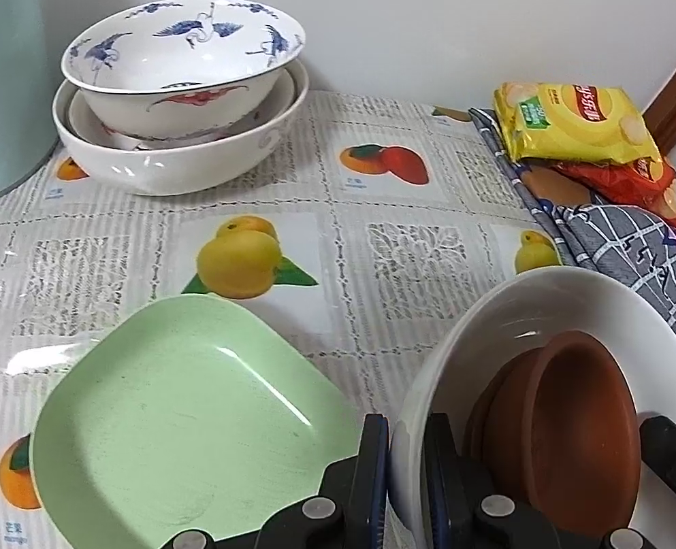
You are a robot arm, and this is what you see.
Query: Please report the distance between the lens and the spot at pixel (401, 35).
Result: 39.6 cm.
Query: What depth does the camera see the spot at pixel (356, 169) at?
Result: 35.1 cm.
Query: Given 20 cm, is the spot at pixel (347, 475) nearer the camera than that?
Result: Yes.
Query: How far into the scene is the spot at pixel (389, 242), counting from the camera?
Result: 30.6 cm.
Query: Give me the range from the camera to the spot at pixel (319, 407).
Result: 19.7 cm.
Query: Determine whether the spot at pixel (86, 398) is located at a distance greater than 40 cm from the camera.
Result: No.
